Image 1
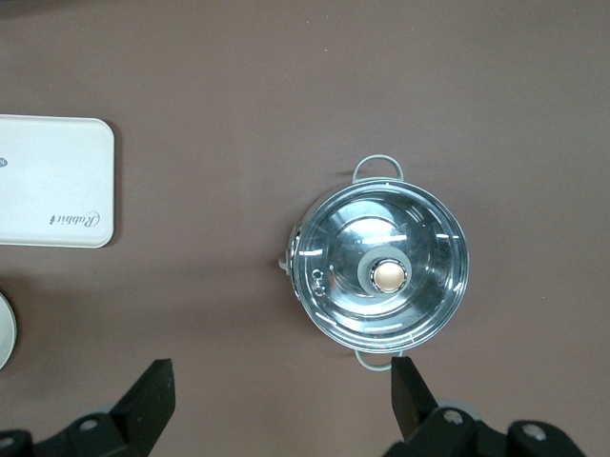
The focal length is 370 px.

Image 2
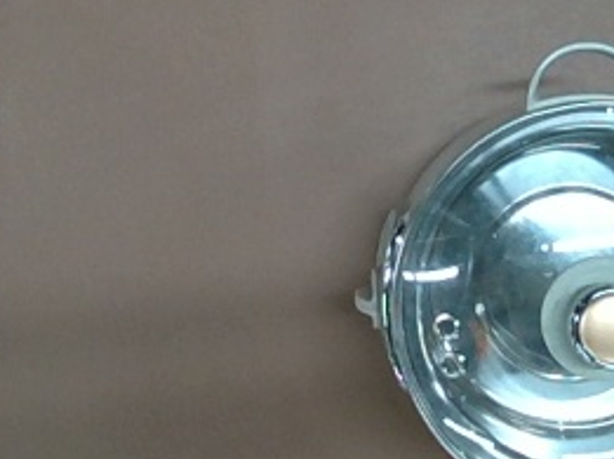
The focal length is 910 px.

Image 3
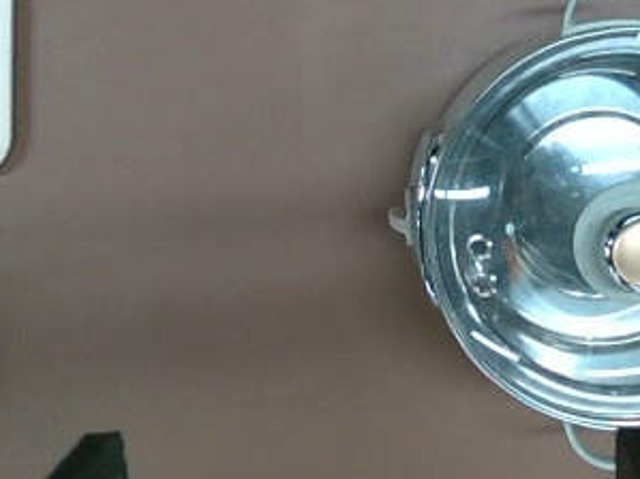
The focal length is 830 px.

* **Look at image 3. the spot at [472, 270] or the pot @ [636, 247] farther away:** The spot at [472, 270].
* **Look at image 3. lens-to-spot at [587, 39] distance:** 18.2 inches.
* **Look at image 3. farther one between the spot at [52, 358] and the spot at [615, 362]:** The spot at [52, 358].
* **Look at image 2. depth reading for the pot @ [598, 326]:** 18.7 inches.
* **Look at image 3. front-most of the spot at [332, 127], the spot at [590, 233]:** The spot at [590, 233].
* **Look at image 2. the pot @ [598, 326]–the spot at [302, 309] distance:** 10.1 inches.
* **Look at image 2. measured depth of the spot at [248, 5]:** 26.1 inches.
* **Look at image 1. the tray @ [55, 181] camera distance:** 24.6 inches.
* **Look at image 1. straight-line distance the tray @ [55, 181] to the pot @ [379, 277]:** 22.2 inches.
